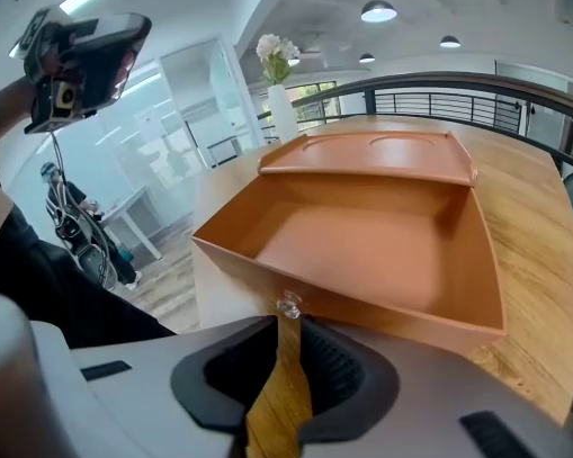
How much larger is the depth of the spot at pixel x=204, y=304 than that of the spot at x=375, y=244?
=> 3.3 cm farther.
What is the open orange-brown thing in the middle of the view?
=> It is an empty box with its lid folded back.
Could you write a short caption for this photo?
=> A gripper reaches toward an open, empty box in a bright indoor space.
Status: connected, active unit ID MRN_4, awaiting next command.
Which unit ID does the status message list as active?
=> The active unit ID is MRN_4.
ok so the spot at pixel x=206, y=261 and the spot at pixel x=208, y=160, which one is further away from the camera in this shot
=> The spot at pixel x=208, y=160 is deeper.
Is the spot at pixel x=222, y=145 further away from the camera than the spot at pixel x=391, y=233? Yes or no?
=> Yes.
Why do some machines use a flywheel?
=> A flywheel stores rotational energy and helps keep a machine's speed steady.
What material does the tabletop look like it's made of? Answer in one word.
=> Wood
